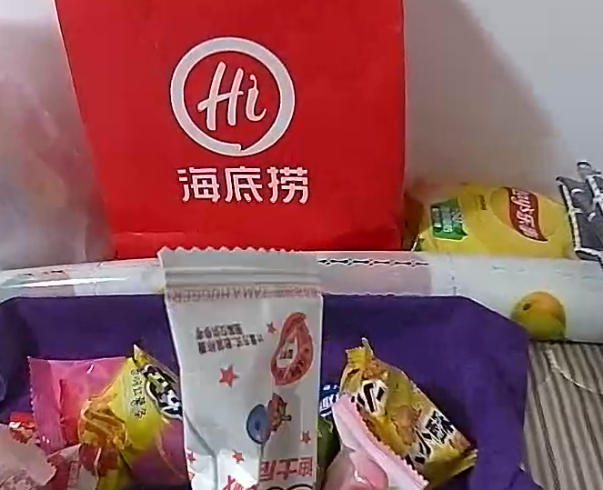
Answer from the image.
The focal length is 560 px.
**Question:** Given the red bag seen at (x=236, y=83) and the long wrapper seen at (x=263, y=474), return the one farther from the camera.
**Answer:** The red bag.

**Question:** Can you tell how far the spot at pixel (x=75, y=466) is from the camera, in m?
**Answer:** 0.221 meters.

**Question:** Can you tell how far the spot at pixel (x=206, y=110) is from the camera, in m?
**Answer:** 0.372 meters.

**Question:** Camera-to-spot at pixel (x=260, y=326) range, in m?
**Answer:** 0.089 meters.

